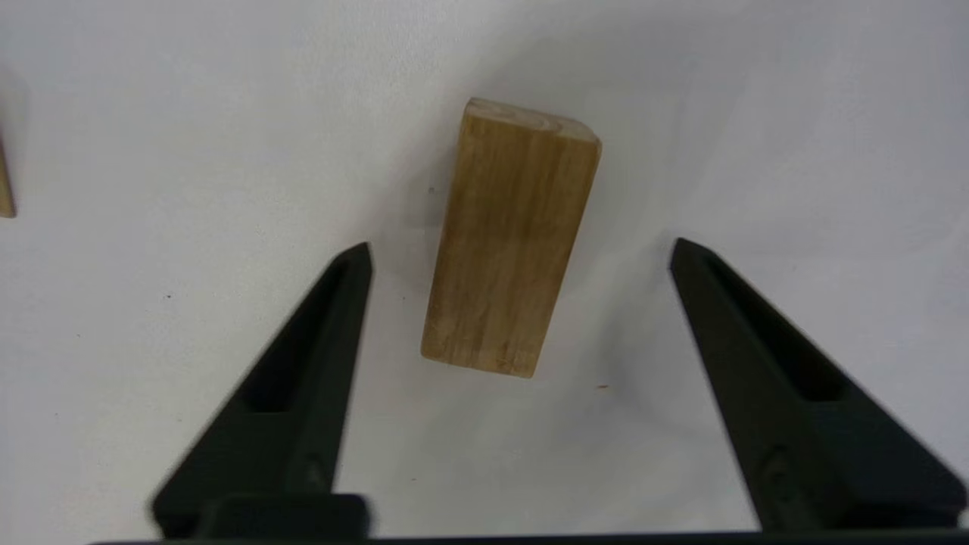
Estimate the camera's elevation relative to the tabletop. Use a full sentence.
The lens's height over the tabletop is 128 mm.
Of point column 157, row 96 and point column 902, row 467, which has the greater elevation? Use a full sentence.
The one that's higher is point column 902, row 467.
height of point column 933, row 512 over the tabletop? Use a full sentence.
Point column 933, row 512 is 84 mm above the tabletop.
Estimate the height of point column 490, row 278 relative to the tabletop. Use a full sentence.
Measured up from the tabletop, point column 490, row 278 is at 24 mm.
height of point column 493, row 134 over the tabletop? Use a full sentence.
Measured up from the tabletop, point column 493, row 134 is at 24 mm.
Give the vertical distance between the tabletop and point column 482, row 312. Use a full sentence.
Point column 482, row 312 is 25 mm above the tabletop.
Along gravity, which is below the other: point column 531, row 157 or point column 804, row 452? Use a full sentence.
Of point column 531, row 157 and point column 804, row 452, point column 531, row 157 is lower.
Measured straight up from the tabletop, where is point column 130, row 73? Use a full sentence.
Measured up from the tabletop, point column 130, row 73 is at 0 mm.
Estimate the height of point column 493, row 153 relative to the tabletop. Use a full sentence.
Measured up from the tabletop, point column 493, row 153 is at 24 mm.
